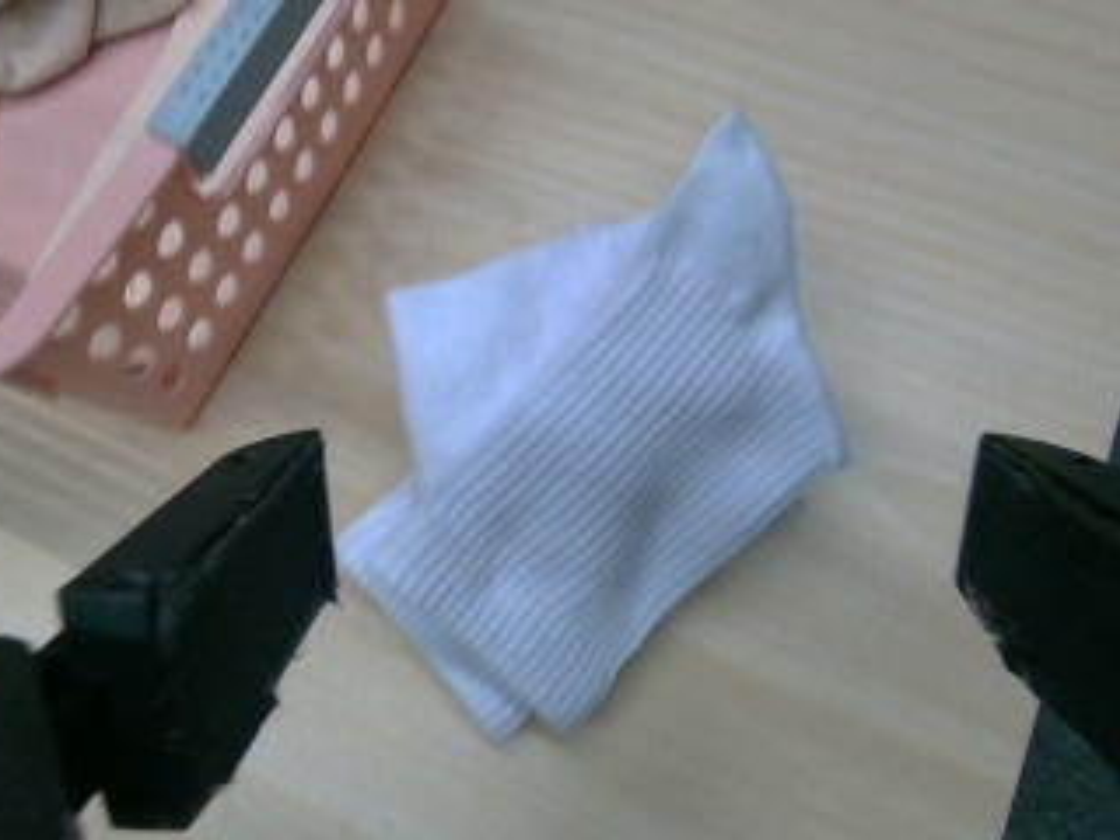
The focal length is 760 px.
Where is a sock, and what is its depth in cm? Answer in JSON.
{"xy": [607, 474], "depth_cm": 20.4}
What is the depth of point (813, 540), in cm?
21.5
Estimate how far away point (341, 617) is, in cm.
21.6
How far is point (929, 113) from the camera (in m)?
0.249
